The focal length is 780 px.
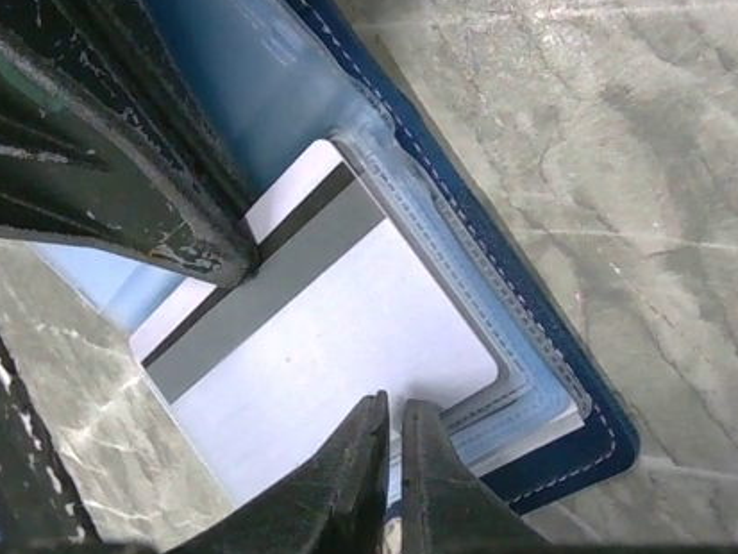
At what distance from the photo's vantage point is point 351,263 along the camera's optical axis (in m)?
0.145

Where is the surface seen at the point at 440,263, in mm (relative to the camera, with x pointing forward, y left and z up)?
(134, -13, 2)

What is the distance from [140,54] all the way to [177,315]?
0.065 meters

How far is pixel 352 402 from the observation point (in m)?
0.154

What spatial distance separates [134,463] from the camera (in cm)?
23.1

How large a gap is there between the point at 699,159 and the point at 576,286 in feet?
0.098

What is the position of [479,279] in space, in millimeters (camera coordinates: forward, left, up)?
(132, -19, -1)

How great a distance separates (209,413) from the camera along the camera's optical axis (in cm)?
18.1

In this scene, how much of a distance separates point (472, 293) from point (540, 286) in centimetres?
1.3

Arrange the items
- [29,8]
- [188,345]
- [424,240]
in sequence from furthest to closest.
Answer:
[188,345] > [424,240] > [29,8]

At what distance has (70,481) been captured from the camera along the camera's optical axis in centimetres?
25.7

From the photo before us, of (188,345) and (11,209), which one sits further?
(188,345)

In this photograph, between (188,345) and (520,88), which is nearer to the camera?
(520,88)

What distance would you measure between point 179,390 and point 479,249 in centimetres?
8.8

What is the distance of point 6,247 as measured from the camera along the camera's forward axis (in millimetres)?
237

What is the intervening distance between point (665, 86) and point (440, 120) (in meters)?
0.040

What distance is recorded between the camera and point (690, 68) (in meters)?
0.113

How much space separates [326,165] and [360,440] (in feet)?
0.170

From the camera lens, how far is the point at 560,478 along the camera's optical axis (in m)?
0.141

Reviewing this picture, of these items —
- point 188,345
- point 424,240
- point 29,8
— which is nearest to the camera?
point 29,8

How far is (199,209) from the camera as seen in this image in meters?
0.143

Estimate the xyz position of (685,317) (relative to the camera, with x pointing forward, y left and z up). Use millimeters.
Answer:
(123, -52, -7)
